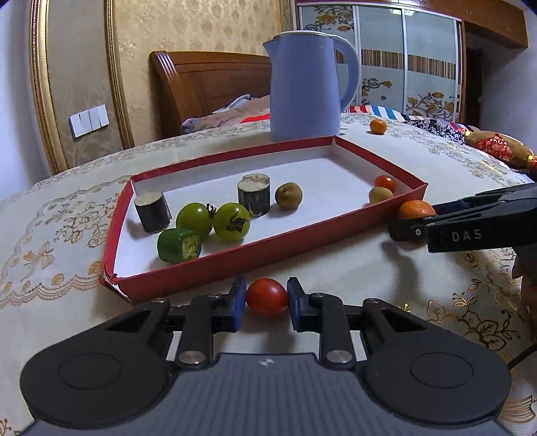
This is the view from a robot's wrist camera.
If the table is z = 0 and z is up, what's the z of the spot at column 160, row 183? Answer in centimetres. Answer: Roughly 1.8 centimeters
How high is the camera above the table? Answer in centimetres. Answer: Roughly 14.1 centimeters
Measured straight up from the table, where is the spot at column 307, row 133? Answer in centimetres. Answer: Roughly 2.2 centimeters
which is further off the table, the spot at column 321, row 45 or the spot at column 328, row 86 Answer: The spot at column 321, row 45
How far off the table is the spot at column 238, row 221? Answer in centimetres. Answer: Roughly 2.7 centimeters
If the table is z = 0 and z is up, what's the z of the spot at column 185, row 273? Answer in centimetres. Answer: Roughly 2.3 centimeters
